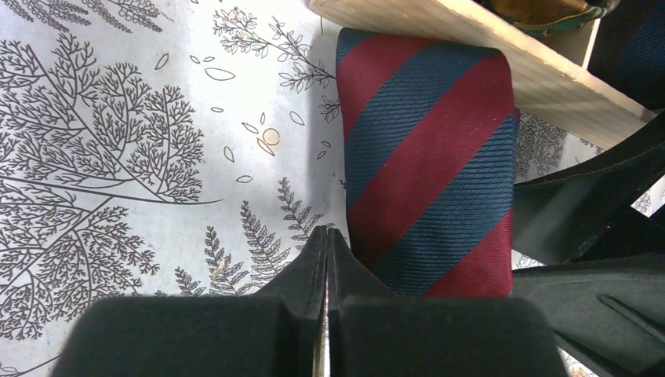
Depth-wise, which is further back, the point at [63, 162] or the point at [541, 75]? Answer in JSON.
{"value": "point at [541, 75]"}
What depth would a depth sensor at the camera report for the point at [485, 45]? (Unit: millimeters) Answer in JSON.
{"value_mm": 135}
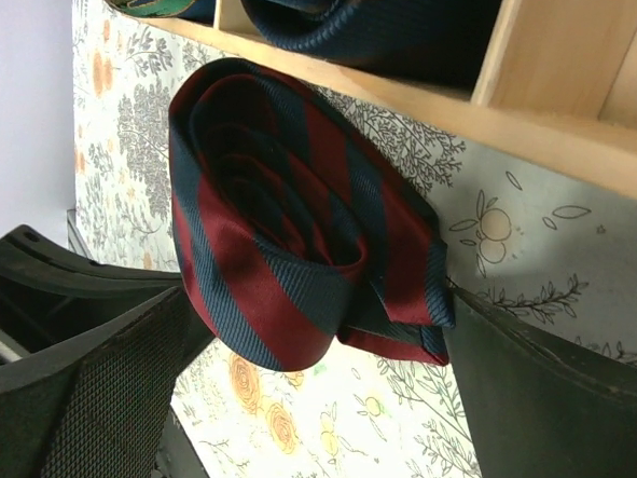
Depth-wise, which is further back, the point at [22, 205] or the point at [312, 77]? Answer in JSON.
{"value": "point at [22, 205]"}
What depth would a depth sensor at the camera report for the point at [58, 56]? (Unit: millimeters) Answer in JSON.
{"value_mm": 583}
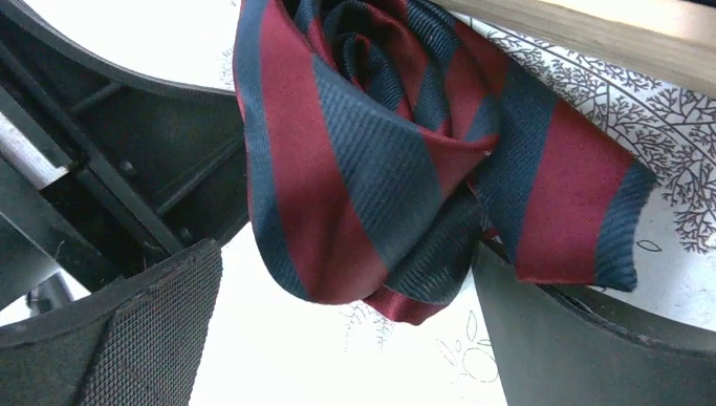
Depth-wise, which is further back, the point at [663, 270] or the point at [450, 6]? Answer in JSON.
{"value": "point at [450, 6]"}
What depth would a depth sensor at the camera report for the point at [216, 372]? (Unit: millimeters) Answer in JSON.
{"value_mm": 249}
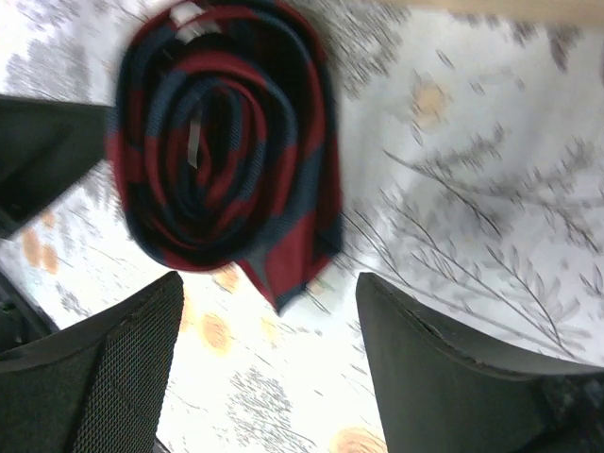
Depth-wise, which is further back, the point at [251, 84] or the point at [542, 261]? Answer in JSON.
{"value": "point at [251, 84]"}
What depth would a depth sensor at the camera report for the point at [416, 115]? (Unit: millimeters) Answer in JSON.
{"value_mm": 157}
